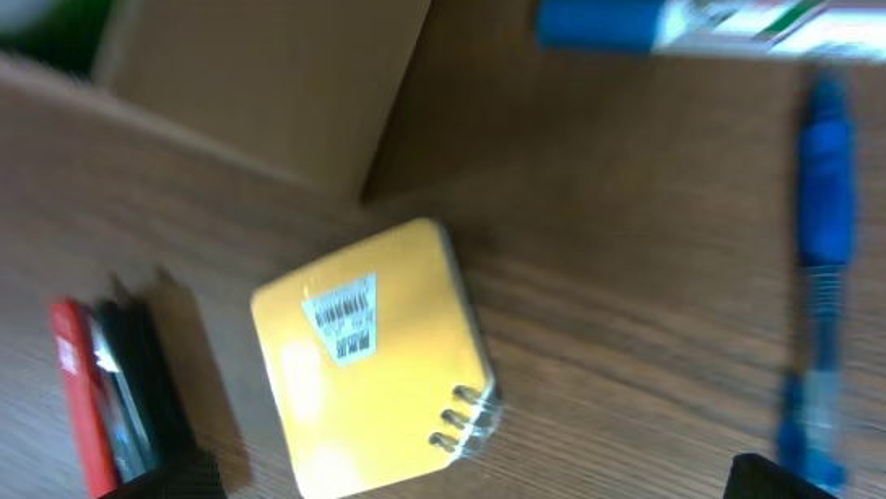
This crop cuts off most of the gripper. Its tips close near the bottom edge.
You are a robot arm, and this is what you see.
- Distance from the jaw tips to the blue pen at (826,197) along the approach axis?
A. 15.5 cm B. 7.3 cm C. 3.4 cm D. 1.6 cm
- B.
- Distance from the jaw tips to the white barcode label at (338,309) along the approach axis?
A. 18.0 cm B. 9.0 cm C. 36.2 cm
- B.
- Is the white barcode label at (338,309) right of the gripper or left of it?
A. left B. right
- A.
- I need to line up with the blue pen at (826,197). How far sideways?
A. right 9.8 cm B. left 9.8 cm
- A.
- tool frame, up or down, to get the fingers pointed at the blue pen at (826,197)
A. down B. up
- B.
